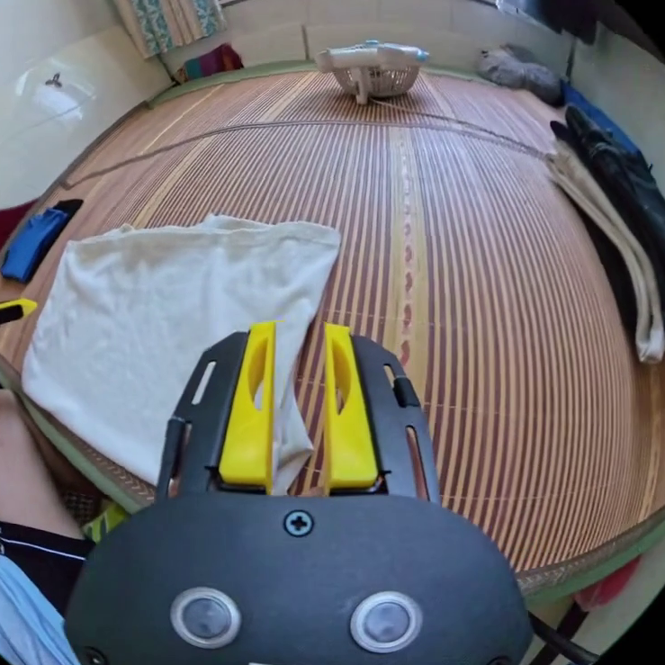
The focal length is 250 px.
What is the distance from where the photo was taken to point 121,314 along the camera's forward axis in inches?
14.83

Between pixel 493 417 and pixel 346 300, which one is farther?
pixel 346 300

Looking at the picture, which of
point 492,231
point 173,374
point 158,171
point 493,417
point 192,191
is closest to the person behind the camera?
point 493,417

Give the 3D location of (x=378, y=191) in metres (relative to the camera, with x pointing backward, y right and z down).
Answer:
(-0.449, 0.096, -0.275)

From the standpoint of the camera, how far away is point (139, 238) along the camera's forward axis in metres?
0.413

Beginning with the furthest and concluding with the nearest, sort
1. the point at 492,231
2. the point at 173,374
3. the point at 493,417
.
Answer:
the point at 492,231 > the point at 173,374 > the point at 493,417

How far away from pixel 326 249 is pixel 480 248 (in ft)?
0.858

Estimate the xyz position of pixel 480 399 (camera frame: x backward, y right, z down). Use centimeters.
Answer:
(-29.0, 19.0, 8.5)

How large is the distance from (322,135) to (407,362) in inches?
24.92

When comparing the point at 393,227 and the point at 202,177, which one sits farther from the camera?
the point at 202,177

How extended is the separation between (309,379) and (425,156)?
571 mm

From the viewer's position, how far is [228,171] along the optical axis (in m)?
0.516

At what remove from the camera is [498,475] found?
0.819 ft

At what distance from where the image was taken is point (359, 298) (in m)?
0.361

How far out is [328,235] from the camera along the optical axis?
390 mm

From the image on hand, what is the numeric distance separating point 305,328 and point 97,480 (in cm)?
50.7

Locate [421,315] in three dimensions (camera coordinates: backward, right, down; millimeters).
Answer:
(-344, 125, -23)

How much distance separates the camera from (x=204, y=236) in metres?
0.413

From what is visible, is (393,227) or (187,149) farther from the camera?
(187,149)

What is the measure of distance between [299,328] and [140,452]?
1.034 ft

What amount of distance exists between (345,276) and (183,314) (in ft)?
0.887

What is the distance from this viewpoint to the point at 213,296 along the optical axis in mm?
373

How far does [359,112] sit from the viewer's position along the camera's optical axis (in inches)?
25.24
